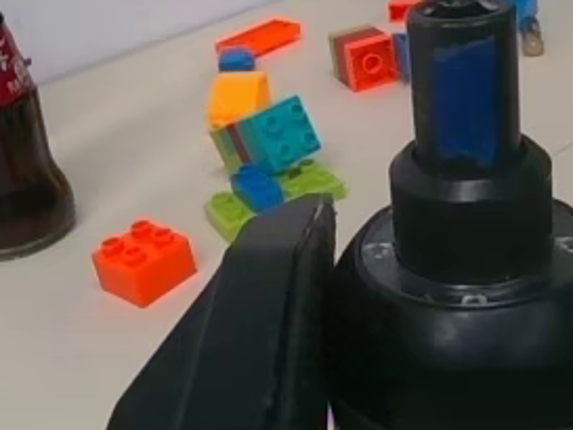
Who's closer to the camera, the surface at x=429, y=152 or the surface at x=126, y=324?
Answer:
surface at x=429, y=152
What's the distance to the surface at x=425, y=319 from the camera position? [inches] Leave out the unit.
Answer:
3.2
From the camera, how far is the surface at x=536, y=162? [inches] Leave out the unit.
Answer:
3.2
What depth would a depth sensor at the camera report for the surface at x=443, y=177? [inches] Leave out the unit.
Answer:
3.2
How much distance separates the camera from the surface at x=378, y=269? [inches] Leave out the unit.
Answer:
3.4
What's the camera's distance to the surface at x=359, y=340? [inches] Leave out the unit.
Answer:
3.3
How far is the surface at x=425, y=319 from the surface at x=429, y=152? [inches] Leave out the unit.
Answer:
0.6
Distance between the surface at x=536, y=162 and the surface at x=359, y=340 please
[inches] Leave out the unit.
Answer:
1.0
